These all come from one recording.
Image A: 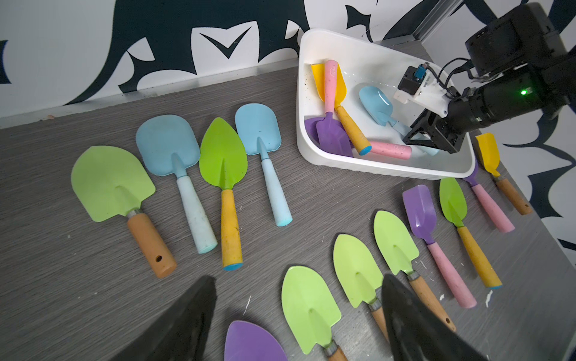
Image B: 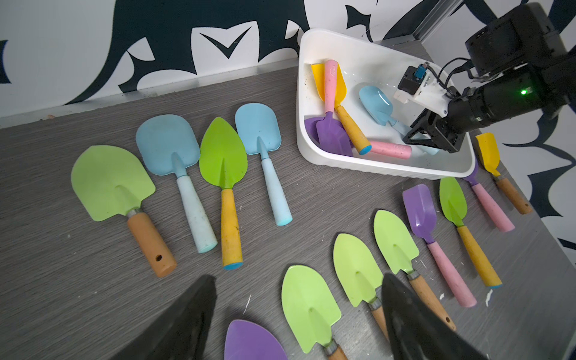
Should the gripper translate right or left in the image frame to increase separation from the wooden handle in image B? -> Right
